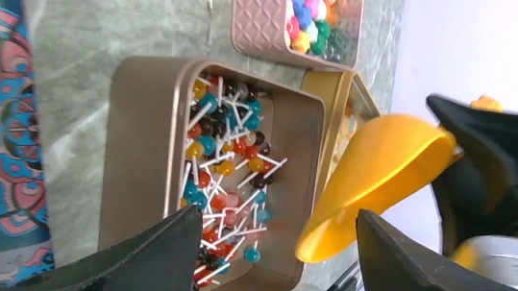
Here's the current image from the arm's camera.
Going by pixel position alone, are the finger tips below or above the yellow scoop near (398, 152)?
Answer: below
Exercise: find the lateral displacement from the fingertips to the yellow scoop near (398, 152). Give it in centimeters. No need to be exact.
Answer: right by 6
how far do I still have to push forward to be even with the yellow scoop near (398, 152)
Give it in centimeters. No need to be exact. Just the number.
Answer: 4
